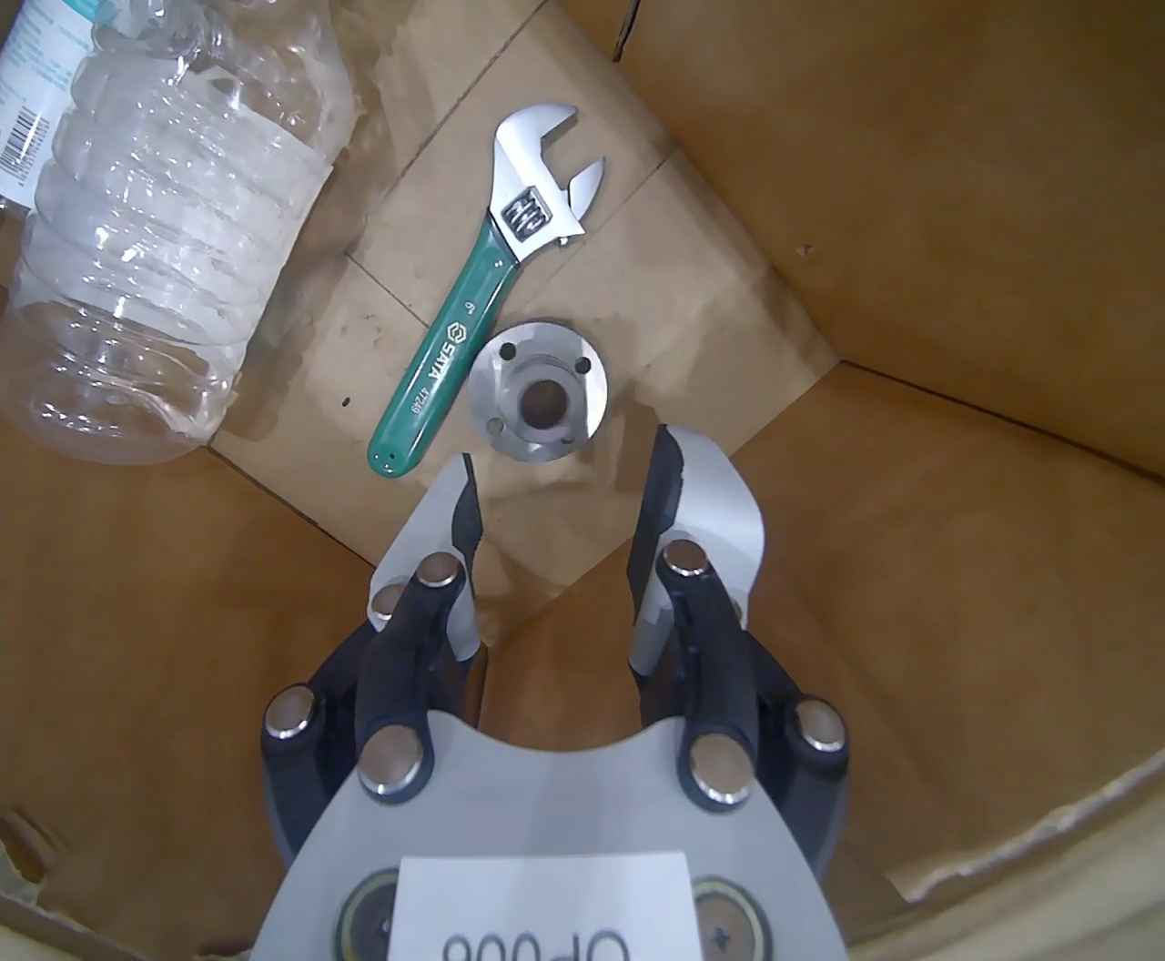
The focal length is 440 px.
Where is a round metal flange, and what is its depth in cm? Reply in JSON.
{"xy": [537, 391], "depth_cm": 16.6}
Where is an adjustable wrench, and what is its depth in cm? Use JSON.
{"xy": [471, 338], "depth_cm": 16.0}
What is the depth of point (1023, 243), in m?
0.066
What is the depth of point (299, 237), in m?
0.154
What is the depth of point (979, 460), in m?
0.109
